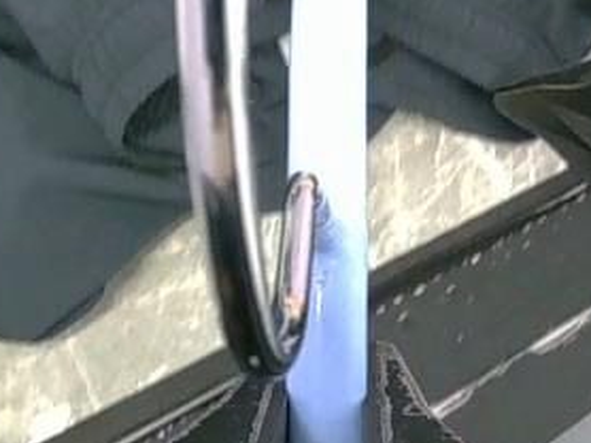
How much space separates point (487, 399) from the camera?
17.61 inches

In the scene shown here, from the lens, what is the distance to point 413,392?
4.51 inches

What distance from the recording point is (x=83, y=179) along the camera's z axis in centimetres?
34.4

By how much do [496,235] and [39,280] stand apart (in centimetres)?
24.4

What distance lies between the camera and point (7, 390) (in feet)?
1.24

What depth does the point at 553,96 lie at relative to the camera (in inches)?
13.87

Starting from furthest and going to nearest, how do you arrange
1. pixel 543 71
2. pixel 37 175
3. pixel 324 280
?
1. pixel 543 71
2. pixel 37 175
3. pixel 324 280

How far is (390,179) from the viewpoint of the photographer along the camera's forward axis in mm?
441

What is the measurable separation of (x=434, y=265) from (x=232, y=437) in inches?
14.21

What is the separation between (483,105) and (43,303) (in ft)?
0.74

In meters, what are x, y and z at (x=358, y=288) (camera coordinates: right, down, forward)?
(0.009, 0.009, 0.111)

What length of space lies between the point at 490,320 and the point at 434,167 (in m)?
0.09

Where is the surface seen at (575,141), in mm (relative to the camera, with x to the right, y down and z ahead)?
(124, -35, 362)

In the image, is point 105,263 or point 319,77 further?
point 105,263

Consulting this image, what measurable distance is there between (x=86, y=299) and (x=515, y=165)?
0.25 meters

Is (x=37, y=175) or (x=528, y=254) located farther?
(x=528, y=254)

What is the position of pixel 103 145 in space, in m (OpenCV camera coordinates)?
(-0.078, -0.031, 0.351)

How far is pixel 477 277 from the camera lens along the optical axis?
0.45 metres

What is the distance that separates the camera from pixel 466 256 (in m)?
0.45

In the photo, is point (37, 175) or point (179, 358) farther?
point (179, 358)

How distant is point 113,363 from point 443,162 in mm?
200

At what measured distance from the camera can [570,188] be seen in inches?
18.74

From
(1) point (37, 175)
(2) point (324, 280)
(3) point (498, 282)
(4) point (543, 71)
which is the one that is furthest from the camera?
(3) point (498, 282)
